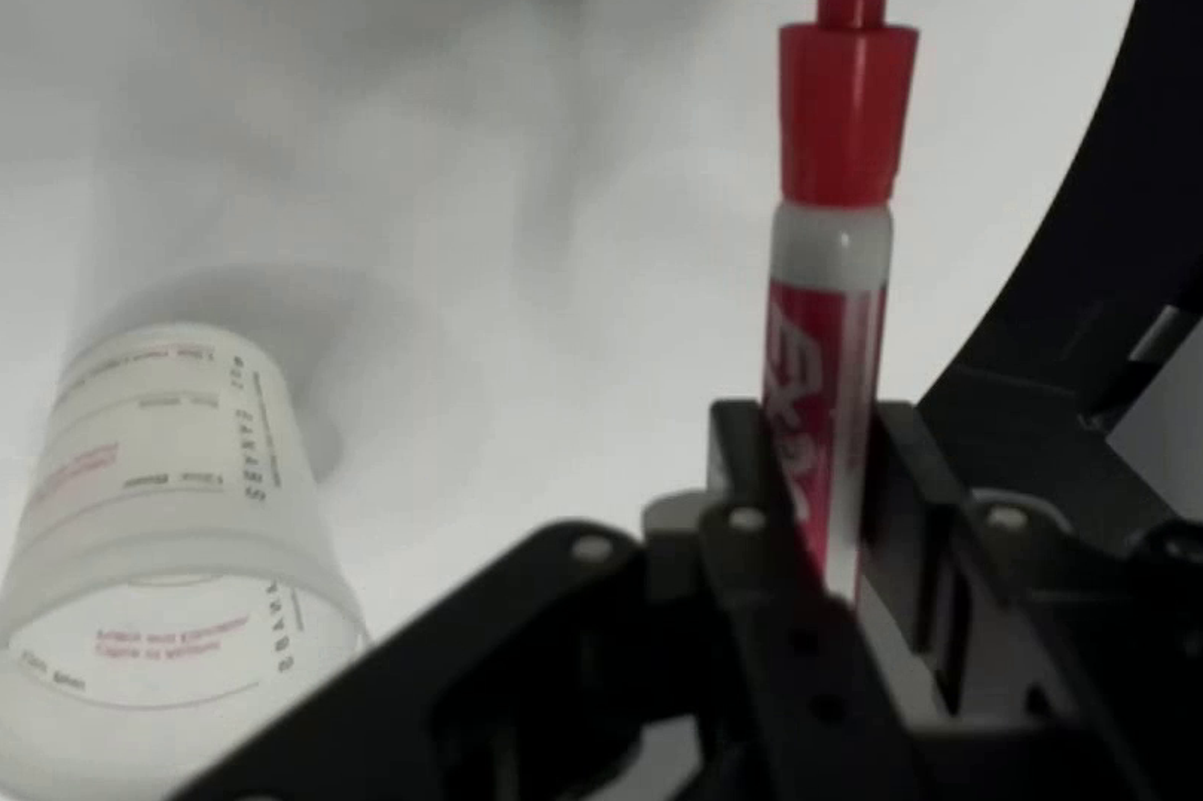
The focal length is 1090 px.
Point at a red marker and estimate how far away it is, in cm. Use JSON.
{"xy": [845, 49], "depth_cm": 13.7}
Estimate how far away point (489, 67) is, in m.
0.299
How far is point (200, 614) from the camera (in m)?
0.314
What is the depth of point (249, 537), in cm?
24.5
